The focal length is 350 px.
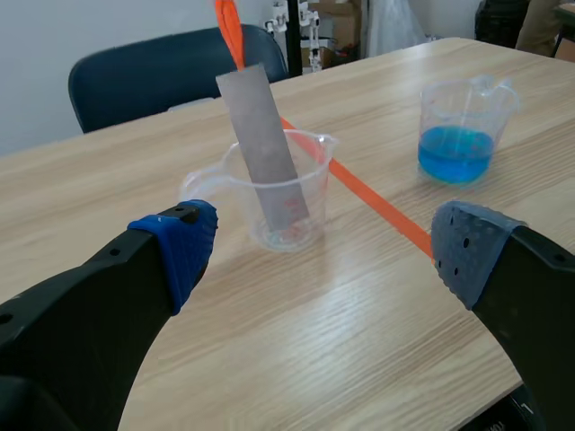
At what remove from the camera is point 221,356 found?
257mm

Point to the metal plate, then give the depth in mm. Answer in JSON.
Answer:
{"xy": [265, 153], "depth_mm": 328}

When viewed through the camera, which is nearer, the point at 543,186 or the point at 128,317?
the point at 128,317

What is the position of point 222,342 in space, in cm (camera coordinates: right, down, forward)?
(-5.1, 9.1, 26.6)

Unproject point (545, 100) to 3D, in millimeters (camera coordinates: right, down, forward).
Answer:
(384, -184, 526)

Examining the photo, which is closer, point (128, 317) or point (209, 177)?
point (128, 317)

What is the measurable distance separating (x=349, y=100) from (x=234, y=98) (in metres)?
0.33

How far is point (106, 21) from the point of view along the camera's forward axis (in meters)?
1.11

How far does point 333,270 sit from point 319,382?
100 mm

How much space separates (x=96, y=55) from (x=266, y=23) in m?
1.44

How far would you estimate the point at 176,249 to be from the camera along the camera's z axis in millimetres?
102

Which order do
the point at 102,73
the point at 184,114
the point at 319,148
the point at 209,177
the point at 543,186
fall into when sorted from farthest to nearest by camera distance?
1. the point at 102,73
2. the point at 184,114
3. the point at 543,186
4. the point at 319,148
5. the point at 209,177

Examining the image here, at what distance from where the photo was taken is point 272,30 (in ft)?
6.25

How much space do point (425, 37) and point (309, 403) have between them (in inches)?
103.83

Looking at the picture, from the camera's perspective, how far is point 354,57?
2483 millimetres

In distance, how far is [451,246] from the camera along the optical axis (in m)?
0.11

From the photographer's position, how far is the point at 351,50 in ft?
8.05

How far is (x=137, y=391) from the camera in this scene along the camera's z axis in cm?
24.1
